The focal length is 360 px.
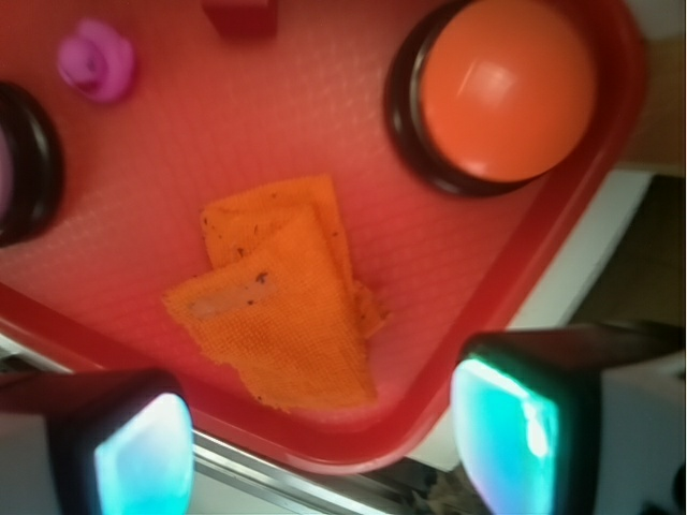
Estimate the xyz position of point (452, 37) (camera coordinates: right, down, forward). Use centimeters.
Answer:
(4.5, -8.0, 12.1)

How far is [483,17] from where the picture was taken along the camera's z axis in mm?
118

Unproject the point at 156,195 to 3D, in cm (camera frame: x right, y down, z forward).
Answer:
(-8.3, -3.3, 17.0)

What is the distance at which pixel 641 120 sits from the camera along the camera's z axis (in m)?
0.152

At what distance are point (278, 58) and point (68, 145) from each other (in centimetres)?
11.0

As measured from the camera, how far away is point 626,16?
0.137m

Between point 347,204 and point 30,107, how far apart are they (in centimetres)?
15.4

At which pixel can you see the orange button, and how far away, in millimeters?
(501,90), 125 millimeters

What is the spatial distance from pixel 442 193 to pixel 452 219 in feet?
0.046

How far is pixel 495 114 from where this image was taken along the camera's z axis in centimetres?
12.9

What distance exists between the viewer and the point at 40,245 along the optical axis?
0.176 m

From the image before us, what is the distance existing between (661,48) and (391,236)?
0.514 ft

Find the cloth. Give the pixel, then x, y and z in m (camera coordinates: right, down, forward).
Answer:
[287,297], at (-0.016, 0.015, 0.148)

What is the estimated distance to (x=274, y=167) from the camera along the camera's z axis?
0.167 m

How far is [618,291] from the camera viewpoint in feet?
0.608

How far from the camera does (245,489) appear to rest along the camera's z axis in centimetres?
21.0
